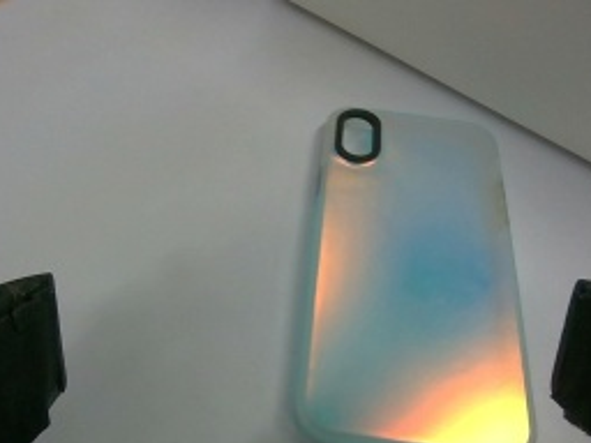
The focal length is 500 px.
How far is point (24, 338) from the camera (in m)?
0.075
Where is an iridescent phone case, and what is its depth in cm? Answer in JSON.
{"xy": [416, 287], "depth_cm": 18.5}
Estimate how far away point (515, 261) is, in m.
0.194
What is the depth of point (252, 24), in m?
0.260
